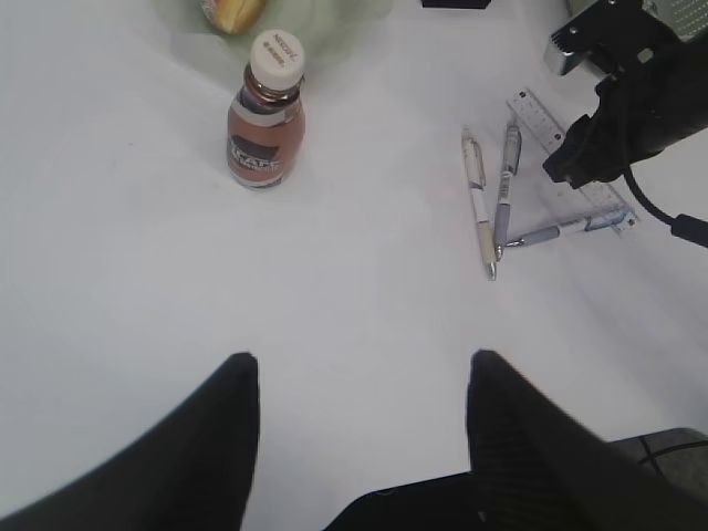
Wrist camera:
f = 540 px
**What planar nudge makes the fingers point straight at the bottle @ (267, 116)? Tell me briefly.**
Shift it 0.063 metres to the left and 0.024 metres up.

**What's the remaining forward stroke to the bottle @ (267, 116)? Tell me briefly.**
Looks like 0.265 metres.

